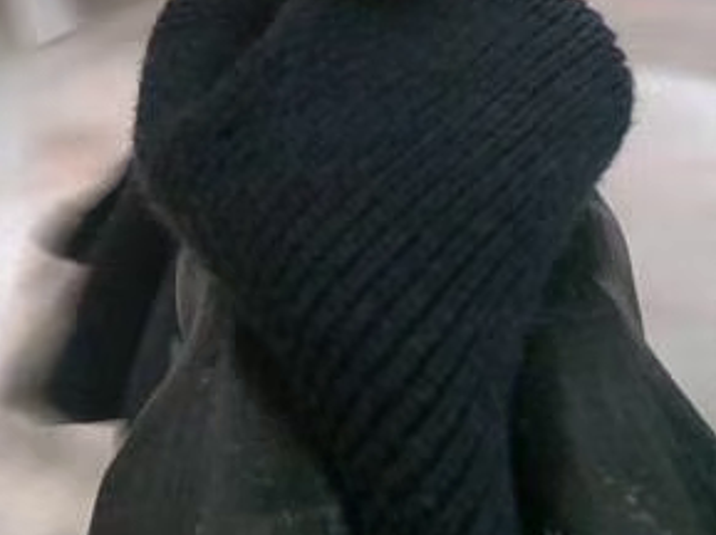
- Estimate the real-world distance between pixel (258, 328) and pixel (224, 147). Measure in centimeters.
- 1.2 centimeters
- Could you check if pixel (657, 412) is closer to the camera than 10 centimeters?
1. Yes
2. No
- 1
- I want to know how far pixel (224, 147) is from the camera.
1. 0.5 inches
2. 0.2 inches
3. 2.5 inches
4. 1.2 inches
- 3
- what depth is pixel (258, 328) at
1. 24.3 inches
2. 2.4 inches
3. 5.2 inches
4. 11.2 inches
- 2
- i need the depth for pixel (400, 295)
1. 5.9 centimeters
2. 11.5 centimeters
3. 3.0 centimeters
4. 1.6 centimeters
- 1
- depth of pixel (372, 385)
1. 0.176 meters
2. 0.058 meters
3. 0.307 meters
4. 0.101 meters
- 2
